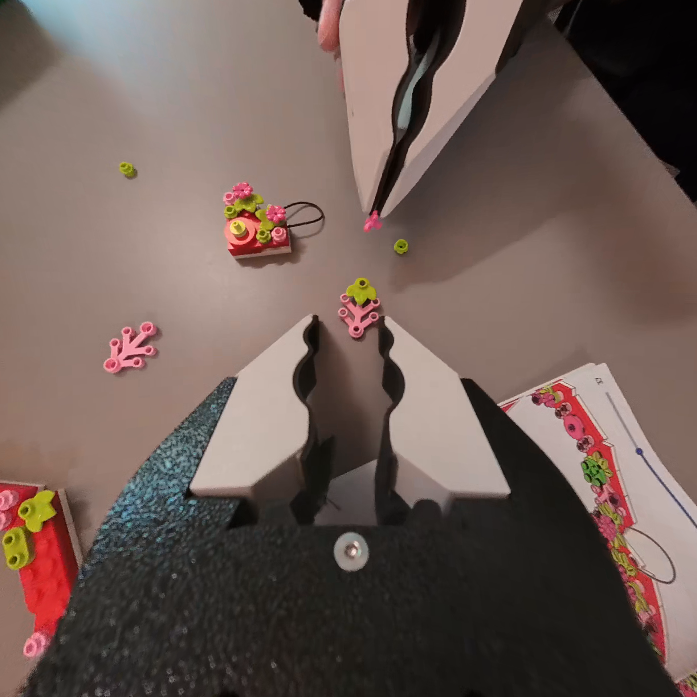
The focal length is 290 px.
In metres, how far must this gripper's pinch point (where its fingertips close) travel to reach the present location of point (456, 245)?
0.076

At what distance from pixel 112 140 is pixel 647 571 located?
1.169 feet

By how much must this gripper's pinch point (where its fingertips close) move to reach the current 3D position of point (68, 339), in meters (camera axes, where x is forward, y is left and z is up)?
(0.000, 0.146, -0.010)

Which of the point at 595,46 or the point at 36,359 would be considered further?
the point at 595,46

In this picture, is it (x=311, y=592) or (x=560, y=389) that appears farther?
(x=560, y=389)

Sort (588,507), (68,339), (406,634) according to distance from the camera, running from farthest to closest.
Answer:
(68,339)
(588,507)
(406,634)

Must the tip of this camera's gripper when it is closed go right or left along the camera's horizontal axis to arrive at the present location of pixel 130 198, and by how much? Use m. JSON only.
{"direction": "left", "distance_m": 0.129}

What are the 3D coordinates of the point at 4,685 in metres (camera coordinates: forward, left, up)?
(0.119, 0.140, -0.137)

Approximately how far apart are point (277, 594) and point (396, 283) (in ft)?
0.466

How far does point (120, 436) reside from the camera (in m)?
0.141

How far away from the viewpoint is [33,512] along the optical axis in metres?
0.121

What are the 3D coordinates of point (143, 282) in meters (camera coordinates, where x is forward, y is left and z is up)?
(0.160, 0.112, 0.036)

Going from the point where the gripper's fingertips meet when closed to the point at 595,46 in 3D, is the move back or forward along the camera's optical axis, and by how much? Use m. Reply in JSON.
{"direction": "forward", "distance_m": 0.088}

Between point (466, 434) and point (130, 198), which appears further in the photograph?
point (130, 198)

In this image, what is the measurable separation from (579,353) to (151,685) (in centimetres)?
18.9

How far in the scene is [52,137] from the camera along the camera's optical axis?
7.14 inches

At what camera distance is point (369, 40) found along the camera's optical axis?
0.326ft

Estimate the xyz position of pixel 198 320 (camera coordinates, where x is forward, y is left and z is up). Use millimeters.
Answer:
(155, 80, 15)

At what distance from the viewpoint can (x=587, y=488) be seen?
134mm

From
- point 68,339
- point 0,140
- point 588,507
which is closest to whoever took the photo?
point 588,507

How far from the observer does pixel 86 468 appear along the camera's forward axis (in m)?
0.138

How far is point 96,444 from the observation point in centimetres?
14.0

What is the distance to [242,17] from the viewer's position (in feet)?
0.675

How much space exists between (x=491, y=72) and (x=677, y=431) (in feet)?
0.596

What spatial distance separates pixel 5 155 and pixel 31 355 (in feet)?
0.433

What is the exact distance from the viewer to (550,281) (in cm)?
16.1

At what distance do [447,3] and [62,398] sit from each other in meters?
0.239
